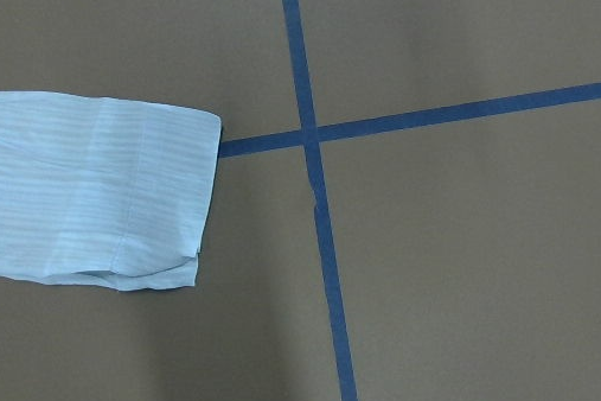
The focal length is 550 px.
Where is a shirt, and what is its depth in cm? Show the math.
Position in the image: (72, 190)
Edges: (78, 283), (95, 99)
Apparent size = sqrt((95 - 78)**2 + (283 - 99)**2) = 185 px
True size ~ 11.9 cm
Distance = focal length * true size / apparent size = 550 * 11.9 / 185 = 35.4 cm
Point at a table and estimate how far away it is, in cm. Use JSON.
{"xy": [146, 380], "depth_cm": 35.6}
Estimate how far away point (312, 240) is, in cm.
35.3
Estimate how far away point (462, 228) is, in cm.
35.2
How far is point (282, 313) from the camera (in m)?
0.35
